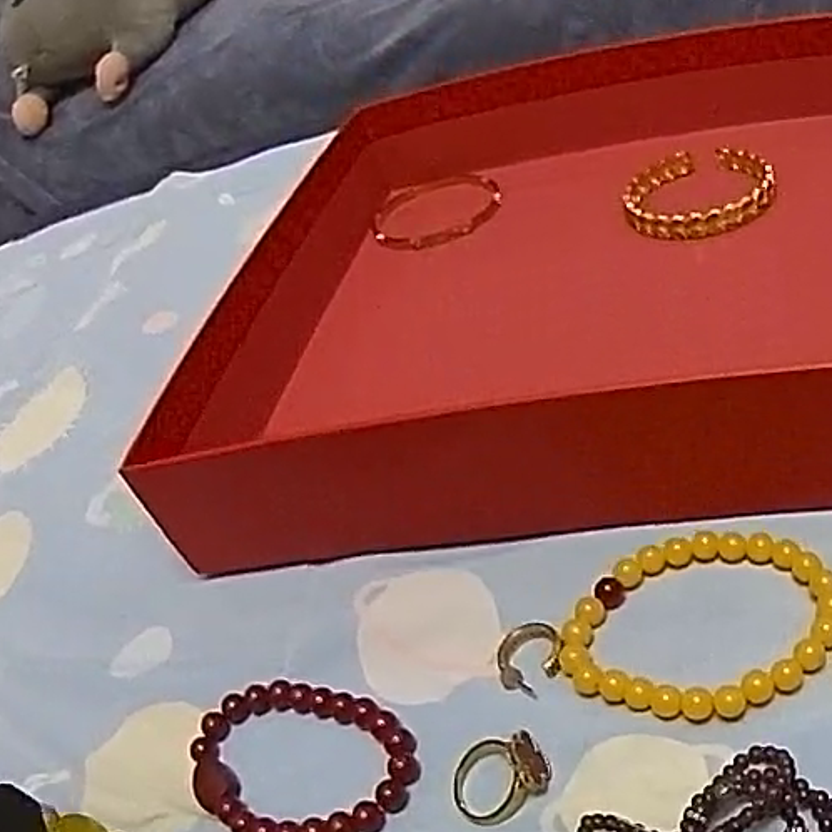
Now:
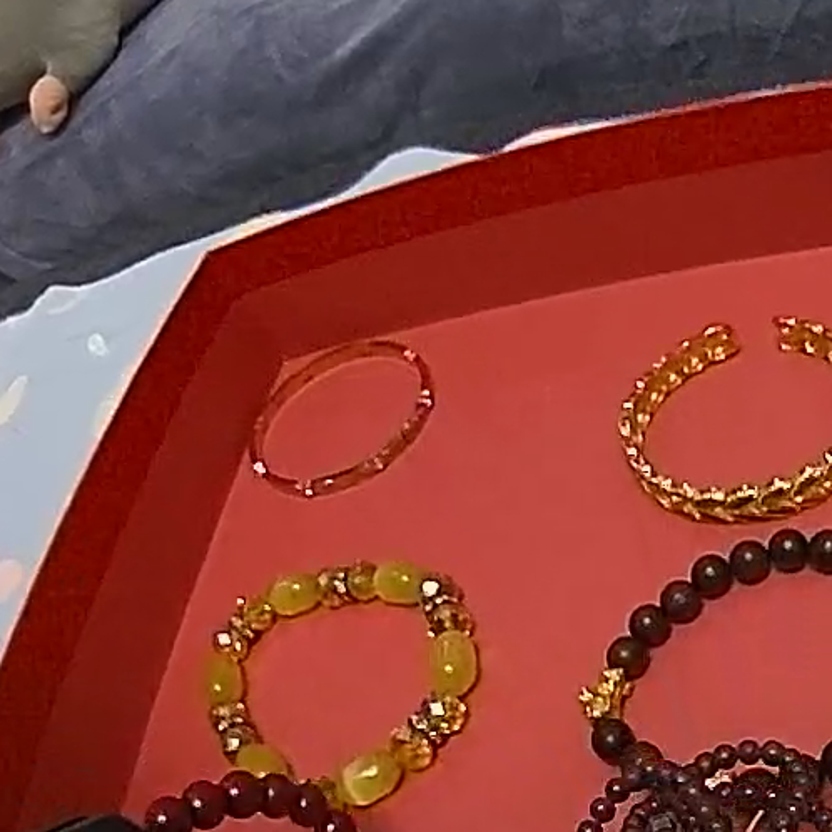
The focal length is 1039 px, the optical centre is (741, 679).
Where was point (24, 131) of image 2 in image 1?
[85, 100]
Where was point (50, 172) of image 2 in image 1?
[107, 137]
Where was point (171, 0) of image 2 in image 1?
[221, 0]
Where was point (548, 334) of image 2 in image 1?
[576, 168]
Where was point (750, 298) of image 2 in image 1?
[702, 147]
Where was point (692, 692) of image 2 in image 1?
[660, 301]
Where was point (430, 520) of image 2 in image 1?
[497, 264]
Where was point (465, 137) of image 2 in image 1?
hidden
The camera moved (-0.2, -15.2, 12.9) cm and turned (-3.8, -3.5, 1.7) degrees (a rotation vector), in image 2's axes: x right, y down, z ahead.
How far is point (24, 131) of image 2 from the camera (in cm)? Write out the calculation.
Same point in image 1: (85, 100)
Lens distortion: too large to triangulate
Depth by eye: about 74.4 cm
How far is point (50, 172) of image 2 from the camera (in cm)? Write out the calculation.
Same point in image 1: (107, 137)
Lens distortion: too large to triangulate
Depth by eye: about 74.7 cm
